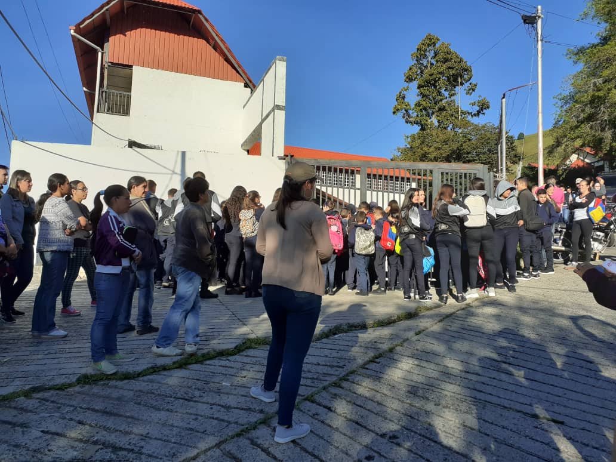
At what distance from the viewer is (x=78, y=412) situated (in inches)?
111

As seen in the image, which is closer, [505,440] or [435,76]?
[505,440]

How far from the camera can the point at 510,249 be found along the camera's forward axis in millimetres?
7219

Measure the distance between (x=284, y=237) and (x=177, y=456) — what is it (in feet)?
4.80

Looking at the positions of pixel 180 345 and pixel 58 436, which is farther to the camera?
pixel 180 345

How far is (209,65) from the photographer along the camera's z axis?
1738 cm

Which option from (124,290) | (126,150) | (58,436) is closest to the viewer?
(58,436)

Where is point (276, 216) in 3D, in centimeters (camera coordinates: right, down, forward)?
(-22, -10, 277)

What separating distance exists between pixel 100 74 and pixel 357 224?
1426cm

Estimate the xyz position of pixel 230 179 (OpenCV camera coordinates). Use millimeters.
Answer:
(-2360, -1546, 11977)

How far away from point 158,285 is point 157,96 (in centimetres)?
1062

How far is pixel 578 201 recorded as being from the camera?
878 cm

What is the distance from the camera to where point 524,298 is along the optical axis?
21.5 ft

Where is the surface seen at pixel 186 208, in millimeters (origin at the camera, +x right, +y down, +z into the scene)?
(-1281, -242, 4168)

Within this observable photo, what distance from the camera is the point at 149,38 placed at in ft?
54.5

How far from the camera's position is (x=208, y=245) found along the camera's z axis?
410 cm

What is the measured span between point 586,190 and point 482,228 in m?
3.89

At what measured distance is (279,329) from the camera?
2799 millimetres

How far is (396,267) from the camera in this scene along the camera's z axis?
771 cm

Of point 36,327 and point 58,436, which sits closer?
point 58,436

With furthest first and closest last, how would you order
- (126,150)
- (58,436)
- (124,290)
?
(126,150), (124,290), (58,436)

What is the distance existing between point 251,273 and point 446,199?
3.64 metres

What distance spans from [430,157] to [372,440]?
28.2 m
